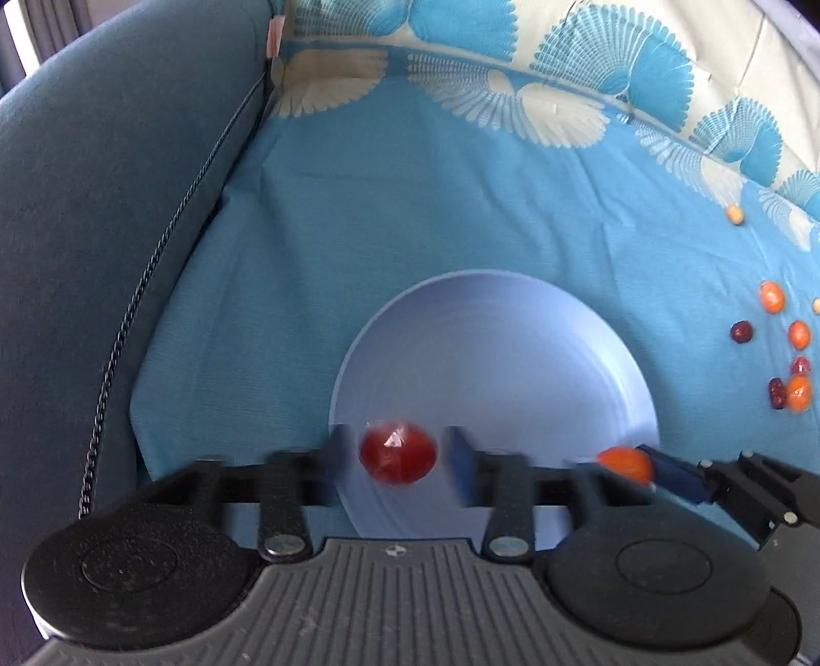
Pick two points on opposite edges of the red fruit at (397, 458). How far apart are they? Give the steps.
True size ≈ 2.4 cm
Edge pixels: (397, 422), (397, 484)
Size in pixels = 484 − 422 = 62 px
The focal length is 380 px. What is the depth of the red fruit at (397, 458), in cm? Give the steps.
Distance from the camera = focal length × true size / size in pixels = 380 × 2.4 / 62 = 14.7 cm
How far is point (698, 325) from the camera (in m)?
0.27
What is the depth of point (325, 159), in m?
0.31
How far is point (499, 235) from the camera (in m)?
0.29
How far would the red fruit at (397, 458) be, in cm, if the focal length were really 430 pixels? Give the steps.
Distance from the camera = focal length × true size / size in pixels = 430 × 2.4 / 62 = 16.6 cm
